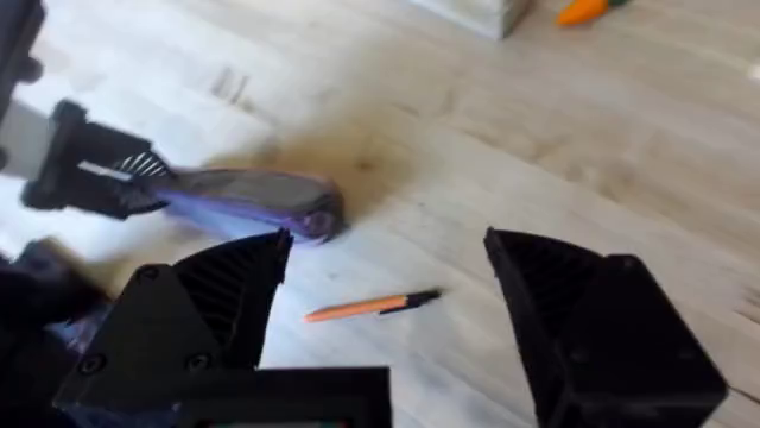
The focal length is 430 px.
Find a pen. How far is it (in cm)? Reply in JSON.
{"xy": [371, 308], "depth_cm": 44.8}
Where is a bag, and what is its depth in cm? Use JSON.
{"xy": [251, 197], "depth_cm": 41.3}
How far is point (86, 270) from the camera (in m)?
0.548
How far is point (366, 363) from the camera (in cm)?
44.0
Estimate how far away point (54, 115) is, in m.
0.363
